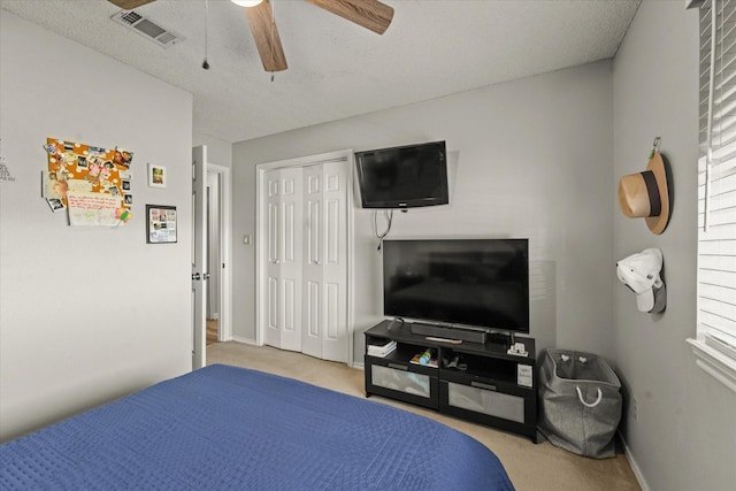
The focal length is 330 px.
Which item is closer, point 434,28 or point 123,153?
point 434,28

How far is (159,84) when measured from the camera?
2549 mm

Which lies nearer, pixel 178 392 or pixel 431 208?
pixel 178 392

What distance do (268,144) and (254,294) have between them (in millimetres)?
1846

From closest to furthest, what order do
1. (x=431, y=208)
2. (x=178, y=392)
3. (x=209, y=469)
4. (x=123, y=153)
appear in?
(x=209, y=469) < (x=178, y=392) < (x=123, y=153) < (x=431, y=208)

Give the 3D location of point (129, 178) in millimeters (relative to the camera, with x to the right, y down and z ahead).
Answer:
(-1720, -481, 2346)

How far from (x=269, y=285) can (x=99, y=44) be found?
2645 mm

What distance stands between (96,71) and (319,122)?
1.84 m

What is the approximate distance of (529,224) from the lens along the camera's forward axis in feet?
8.31

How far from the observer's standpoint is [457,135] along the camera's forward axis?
2795 mm

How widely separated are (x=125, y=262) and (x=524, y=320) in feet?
9.42

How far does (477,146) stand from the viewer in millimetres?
2719

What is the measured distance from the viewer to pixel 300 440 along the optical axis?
45.6 inches

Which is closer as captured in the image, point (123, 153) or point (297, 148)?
point (123, 153)

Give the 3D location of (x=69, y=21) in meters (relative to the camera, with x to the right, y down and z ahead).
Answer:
(-1.74, -1.31, 1.90)

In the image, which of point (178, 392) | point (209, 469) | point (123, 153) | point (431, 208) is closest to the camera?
point (209, 469)

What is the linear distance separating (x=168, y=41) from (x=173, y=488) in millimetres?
2415

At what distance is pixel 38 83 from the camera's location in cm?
192

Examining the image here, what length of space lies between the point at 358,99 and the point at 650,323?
2.60 meters

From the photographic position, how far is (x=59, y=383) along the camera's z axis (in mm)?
1977

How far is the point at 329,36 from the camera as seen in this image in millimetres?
2018

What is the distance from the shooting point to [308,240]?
3635 mm

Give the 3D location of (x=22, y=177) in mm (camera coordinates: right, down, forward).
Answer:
(-1964, -386, 1850)
